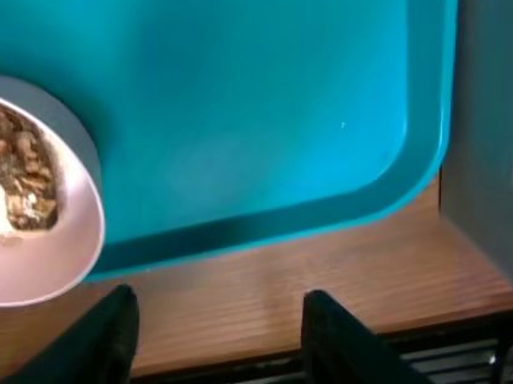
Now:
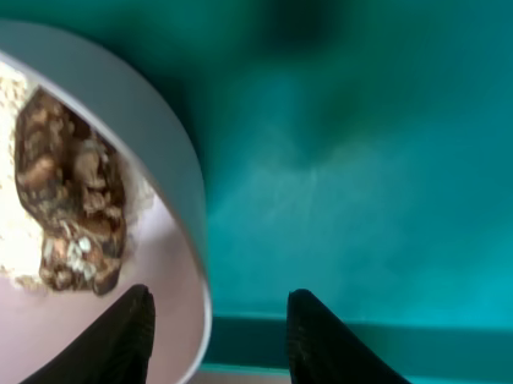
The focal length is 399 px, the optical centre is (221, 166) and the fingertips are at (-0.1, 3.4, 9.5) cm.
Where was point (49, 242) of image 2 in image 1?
[10, 199]
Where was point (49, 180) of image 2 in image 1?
[4, 151]
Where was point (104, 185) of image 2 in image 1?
[36, 155]
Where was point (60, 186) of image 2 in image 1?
[11, 154]
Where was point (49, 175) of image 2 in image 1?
[4, 149]
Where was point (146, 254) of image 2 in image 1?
[72, 204]
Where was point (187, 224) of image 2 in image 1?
[90, 170]
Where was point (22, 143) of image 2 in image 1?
out of view
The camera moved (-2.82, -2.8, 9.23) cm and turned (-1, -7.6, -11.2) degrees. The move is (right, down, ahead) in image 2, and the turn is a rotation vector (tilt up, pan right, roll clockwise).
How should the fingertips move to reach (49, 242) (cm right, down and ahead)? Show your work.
In image 1: (10, 199)
Lens distortion: small
Without the rotation = (10, 199) rotated by (1, 7.6, 11.2) degrees = (72, 156)
Shift in y = 156 - 242 = -86 px
Pixels from centre = 156 - 166 = -10 px
Depth = (focal length · move down - pixels from centre · move ahead) / shift = (399 · (-2.8) - (-10) · 9.23) / (-86) = (-1117.2 - (-92.3)) / (-86) = -1024.9 / (-86) = 11.9 cm
Right of the camera = (x - centre x) · depth / focal length = (49 - 221) · 11.9 / 399 = -5.1 cm
Down from the camera = (y - centre y) · depth / focal length = (242 - 166) · 11.9 / 399 = 2.3 cm
Offset = (right, down, depth) - fingertips = (-5.1, 2.3, 11.9) - (-0.1, 3.4, 9.5) = (-5.0, -1.1, 2.4) cm
Between the fingers? no
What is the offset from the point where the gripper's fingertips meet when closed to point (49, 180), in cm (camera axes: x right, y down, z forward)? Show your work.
In image 1: (4, 151)
Lens distortion: small
Without the rotation = (4, 151) rotated by (1, 7.6, 11.2) degrees = (75, 111)
Shift in y = 111 - 180 = -69 px
Pixels from centre = 111 - 166 = -55 px
Depth = (focal length · move down - pixels from centre · move ahead) / shift = (399 · (-2.8) - (-55) · 9.23) / (-69) = (-1117.2 - (-507.65)) / (-69) = -609.55 / (-69) = 8.8 cm
Right of the camera = (x - centre x) · depth / focal length = (49 - 221) · 8.8 / 399 = -3.8 cm
Down from the camera = (y - centre y) · depth / focal length = (180 - 166) · 8.8 / 399 = 0.3 cm
Offset = (right, down, depth) - fingertips = (-3.8, 0.3, 8.8) - (-0.1, 3.4, 9.5) = (-3.7, -3.1, -0.7) cm
Between the fingers? no
